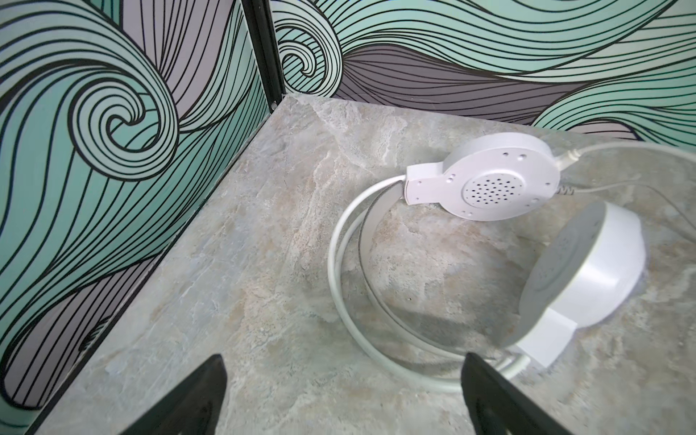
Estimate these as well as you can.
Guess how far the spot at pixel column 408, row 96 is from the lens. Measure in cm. 42.3 centimeters
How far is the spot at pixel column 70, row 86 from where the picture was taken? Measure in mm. 205 millimeters
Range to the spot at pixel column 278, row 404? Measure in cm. 18.6 centimeters
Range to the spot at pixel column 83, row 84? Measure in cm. 21.2 centimeters
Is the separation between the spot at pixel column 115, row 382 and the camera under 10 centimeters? No
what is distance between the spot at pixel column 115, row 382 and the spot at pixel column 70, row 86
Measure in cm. 23.3 centimeters
